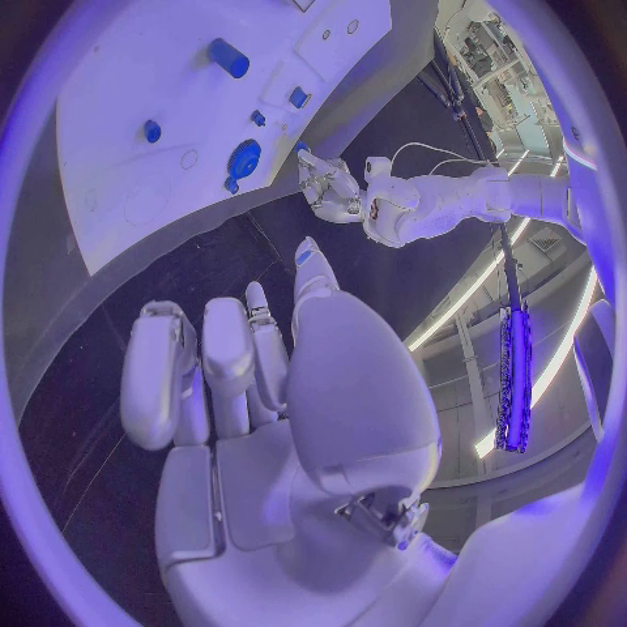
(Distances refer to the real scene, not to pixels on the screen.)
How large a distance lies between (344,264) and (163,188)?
98.9 cm

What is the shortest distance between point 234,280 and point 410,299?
1107mm

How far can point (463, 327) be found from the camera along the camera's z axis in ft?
6.298

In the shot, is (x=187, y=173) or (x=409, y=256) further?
(x=409, y=256)

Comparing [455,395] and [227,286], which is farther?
[455,395]

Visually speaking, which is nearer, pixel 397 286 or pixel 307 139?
pixel 307 139

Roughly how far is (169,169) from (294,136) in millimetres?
258

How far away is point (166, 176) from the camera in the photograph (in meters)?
0.137

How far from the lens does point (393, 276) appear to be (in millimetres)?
1049

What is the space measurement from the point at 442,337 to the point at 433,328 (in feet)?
3.432

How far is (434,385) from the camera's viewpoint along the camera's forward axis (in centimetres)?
218.9

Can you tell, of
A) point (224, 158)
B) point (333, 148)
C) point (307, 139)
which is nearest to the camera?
point (224, 158)

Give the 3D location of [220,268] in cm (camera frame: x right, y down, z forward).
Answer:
(-41.3, -16.8, 75.5)

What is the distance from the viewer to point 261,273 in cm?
93.7

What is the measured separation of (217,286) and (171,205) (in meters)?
0.606

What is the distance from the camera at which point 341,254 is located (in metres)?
1.022

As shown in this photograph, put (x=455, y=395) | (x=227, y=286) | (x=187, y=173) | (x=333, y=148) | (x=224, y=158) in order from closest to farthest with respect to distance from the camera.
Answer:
1. (x=187, y=173)
2. (x=224, y=158)
3. (x=333, y=148)
4. (x=227, y=286)
5. (x=455, y=395)

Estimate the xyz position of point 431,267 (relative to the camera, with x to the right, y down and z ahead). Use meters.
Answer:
(0.838, -0.249, 1.002)

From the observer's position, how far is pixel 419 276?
3.381ft

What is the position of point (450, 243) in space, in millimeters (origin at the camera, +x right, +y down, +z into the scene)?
(967, -379, 930)

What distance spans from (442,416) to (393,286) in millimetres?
2263

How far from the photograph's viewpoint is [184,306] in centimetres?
62.0

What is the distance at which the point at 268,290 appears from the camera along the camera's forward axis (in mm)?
938
